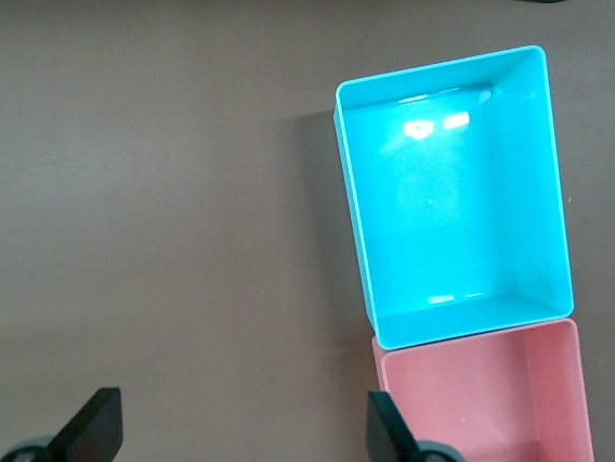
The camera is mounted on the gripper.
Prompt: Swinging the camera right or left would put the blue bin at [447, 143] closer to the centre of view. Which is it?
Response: right

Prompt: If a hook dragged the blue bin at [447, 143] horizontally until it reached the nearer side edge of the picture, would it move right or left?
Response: right

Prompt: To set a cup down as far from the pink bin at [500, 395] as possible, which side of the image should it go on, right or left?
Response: left

